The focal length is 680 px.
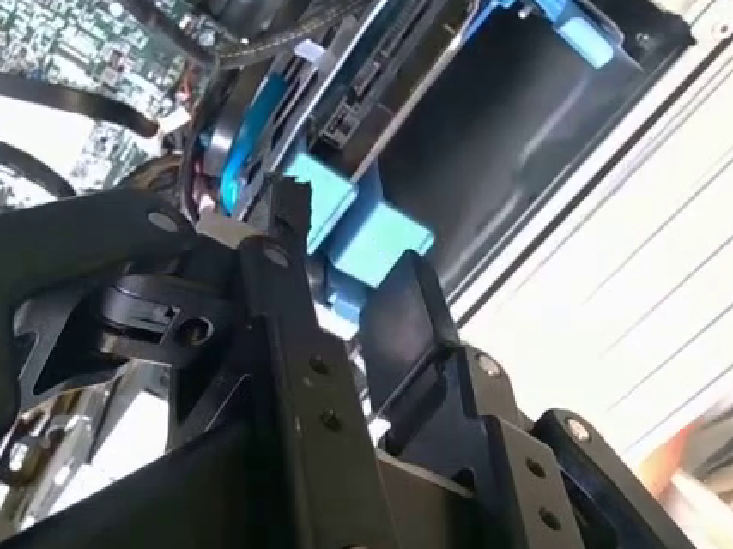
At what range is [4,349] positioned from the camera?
6.8cm

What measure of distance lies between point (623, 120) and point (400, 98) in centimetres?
6.0

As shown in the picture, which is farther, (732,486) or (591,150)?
(732,486)

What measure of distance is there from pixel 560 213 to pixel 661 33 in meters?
0.053

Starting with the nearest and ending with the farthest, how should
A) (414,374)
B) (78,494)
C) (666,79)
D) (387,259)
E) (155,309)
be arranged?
1. (155,309)
2. (414,374)
3. (666,79)
4. (387,259)
5. (78,494)

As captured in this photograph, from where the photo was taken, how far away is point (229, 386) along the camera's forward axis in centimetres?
9.7

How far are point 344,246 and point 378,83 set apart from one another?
5.1cm

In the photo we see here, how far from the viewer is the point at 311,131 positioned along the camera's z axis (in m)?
0.198

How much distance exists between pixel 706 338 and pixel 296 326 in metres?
0.410

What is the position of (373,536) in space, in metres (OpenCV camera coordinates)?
(0.001, 0.027, 0.069)

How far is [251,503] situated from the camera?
7.4 centimetres

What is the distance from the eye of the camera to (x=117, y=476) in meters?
0.244

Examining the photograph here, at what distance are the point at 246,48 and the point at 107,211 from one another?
10.6cm

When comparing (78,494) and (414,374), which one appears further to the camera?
(78,494)

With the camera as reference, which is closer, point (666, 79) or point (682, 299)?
point (666, 79)

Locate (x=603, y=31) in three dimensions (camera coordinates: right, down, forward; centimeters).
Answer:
(6.1, -6.3, 18.0)

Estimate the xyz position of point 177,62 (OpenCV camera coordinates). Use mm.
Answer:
(-87, -98, 308)

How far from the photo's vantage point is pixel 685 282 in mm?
414

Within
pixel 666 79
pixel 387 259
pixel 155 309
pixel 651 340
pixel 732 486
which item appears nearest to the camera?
pixel 155 309

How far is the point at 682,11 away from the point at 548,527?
13.7 cm

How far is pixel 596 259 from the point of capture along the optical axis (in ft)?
1.323

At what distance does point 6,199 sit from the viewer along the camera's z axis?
13.18 inches

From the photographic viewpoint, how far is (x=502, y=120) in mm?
252
